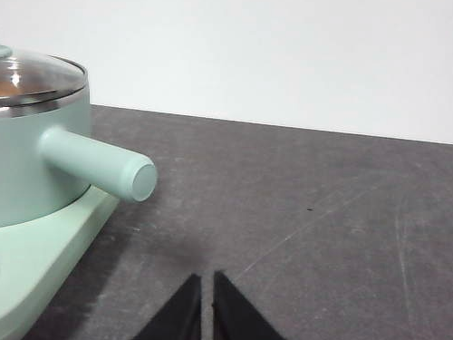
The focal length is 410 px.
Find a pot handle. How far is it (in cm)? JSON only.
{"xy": [117, 170], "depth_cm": 25.0}
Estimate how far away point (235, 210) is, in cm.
44.9
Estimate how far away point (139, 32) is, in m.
0.69
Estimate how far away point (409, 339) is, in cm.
30.1
